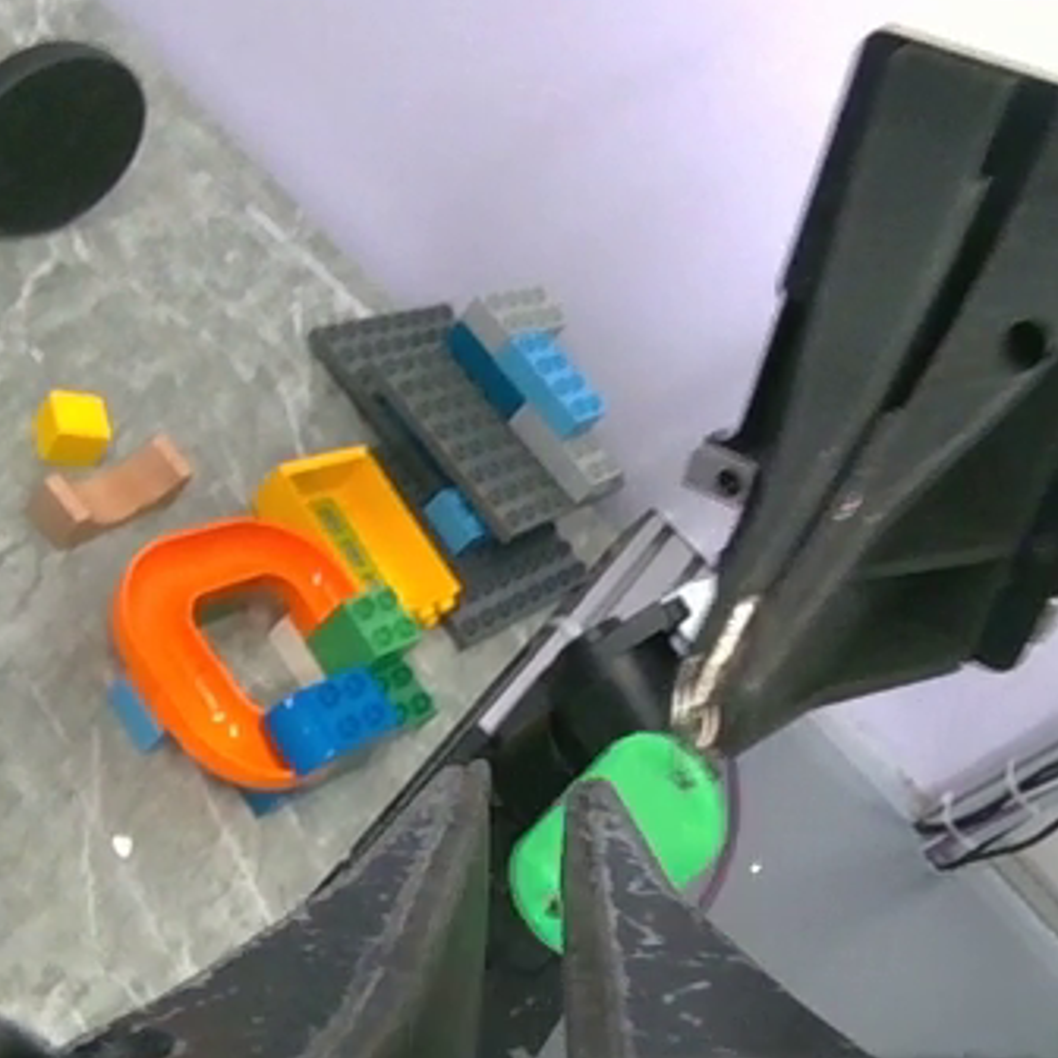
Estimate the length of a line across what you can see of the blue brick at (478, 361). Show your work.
Actual span: about 6.3 cm
Edges: (451, 327), (516, 409)
Span in pixels = sqrt((516 - 451)^2 + (409 - 327)^2) = 105 px
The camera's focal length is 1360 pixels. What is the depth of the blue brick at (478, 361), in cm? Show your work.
Distance from the camera = focal length * actual span / span in pixels = 1360 * 6.3 / 105 = 81.6 cm
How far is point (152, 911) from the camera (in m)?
0.55
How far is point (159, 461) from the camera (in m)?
0.65
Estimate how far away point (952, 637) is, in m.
0.25
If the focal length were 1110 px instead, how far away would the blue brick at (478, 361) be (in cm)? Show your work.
Distance from the camera = focal length * actual span / span in pixels = 1110 * 6.3 / 105 = 66.6 cm
